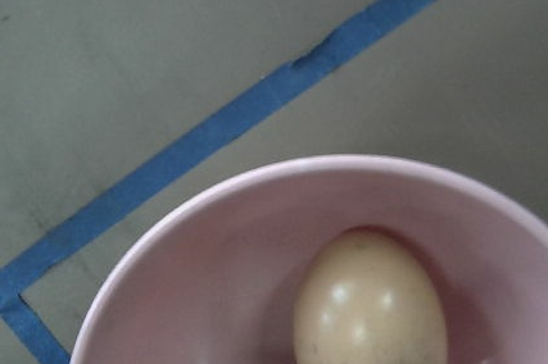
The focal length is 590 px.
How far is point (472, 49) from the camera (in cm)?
17.6
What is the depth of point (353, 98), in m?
0.180
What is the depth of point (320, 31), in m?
0.177
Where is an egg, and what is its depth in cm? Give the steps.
Pixel: (370, 321)
Opposite edges: (294, 334), (445, 334)
Apparent size = 445 − 294 = 151 px
Actual size ≈ 4.2 cm
Distance from the camera = focal length × actual size ÷ apparent size = 590 × 4.2 ÷ 151 = 16.4 cm
